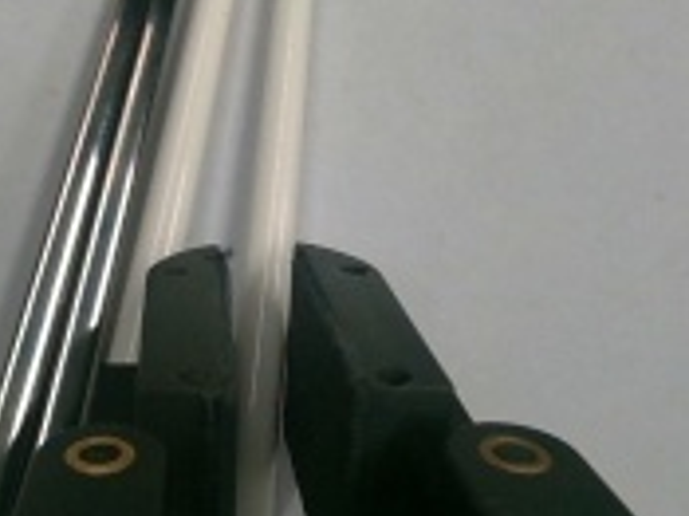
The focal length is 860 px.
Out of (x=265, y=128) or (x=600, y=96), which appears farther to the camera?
(x=600, y=96)

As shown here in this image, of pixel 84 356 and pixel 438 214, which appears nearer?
pixel 84 356

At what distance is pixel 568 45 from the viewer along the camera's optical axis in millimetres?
152

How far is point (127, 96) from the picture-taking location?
12.3cm

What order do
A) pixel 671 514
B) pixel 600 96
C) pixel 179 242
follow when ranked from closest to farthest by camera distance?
pixel 179 242, pixel 671 514, pixel 600 96

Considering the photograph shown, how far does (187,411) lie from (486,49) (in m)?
0.096

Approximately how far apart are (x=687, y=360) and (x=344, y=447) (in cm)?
7.6

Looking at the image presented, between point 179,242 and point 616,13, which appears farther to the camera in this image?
point 616,13

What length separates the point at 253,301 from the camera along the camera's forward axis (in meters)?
0.100

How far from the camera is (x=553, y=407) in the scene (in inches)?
4.90

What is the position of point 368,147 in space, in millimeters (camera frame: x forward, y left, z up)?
(133, -3, 17)

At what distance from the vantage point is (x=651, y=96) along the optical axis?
0.153 m

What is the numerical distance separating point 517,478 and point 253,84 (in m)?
0.081

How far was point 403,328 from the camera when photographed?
0.084 meters

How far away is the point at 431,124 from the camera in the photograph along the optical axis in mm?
138

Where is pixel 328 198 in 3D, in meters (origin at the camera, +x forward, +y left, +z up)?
(0.127, 0.003, 0.009)

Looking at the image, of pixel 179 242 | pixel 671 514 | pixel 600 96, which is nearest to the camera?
pixel 179 242

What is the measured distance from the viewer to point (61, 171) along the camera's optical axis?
116 mm

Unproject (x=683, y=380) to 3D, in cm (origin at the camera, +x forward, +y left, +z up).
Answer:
(13.3, -4.7, -1.7)

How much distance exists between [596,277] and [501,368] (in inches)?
0.87

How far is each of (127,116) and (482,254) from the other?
0.056 m

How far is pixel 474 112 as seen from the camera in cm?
14.1
